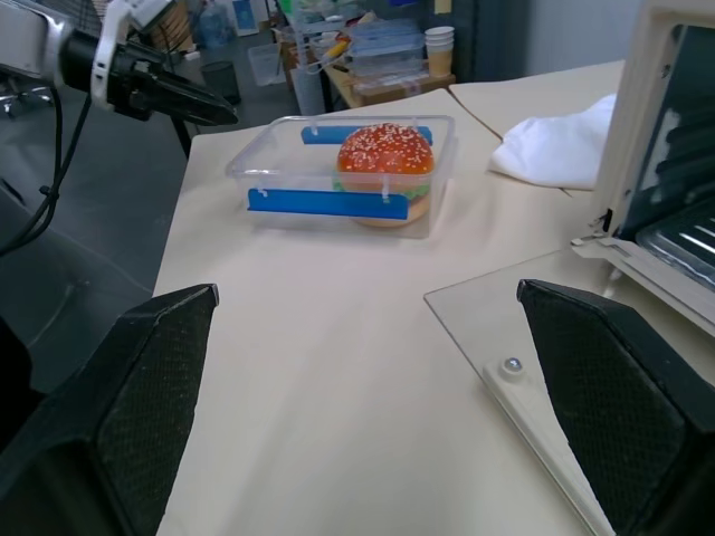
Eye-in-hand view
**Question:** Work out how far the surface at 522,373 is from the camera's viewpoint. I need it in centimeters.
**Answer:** 25.3 centimeters

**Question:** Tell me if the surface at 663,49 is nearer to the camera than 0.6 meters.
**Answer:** yes

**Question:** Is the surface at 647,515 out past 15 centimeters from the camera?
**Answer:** no

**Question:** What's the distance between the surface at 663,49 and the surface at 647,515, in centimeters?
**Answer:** 26.6 centimeters

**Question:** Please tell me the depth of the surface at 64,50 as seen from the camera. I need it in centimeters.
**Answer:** 35.1 centimeters

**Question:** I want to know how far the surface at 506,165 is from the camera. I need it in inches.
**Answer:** 17.5 inches

